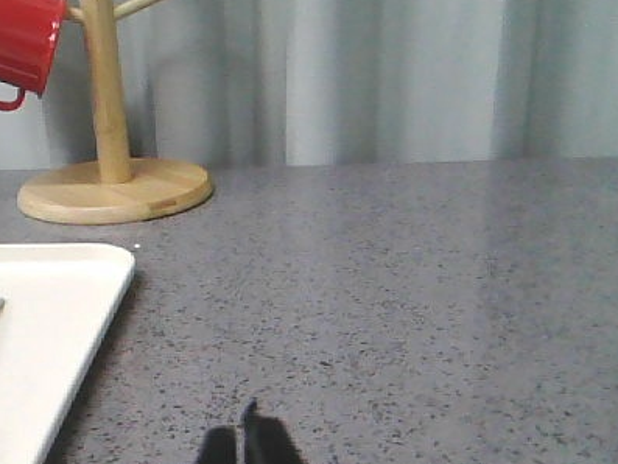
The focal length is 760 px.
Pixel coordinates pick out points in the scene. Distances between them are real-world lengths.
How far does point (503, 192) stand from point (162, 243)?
0.261 m

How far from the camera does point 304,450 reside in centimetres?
28.3

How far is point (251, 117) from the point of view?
67.1 centimetres

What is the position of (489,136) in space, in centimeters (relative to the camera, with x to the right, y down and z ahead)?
(15.0, -8.0, 66.9)

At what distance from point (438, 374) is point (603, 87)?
1.346 ft

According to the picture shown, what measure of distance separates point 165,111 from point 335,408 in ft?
1.367

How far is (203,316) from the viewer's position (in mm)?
390

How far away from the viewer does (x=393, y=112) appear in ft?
2.190

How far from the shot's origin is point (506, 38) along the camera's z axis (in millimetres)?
639

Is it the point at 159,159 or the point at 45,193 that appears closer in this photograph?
the point at 45,193

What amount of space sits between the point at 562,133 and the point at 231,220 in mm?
308

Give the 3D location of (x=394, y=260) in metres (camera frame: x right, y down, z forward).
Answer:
(0.051, 0.017, 0.464)

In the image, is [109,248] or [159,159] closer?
[109,248]

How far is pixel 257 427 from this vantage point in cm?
10.8

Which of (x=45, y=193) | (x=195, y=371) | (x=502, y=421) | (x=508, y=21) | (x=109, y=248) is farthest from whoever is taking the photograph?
(x=508, y=21)

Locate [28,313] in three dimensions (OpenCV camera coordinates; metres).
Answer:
(-0.147, 0.043, 0.390)

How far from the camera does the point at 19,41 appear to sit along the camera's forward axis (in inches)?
19.93

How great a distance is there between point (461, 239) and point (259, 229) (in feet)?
0.429

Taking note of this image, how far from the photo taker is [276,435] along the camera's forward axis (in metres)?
0.106

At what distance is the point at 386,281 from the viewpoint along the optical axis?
0.434 meters

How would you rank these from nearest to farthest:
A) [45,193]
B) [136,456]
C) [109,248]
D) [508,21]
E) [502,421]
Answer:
[136,456] → [502,421] → [109,248] → [45,193] → [508,21]

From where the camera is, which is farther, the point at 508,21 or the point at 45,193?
the point at 508,21

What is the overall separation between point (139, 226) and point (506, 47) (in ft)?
1.081
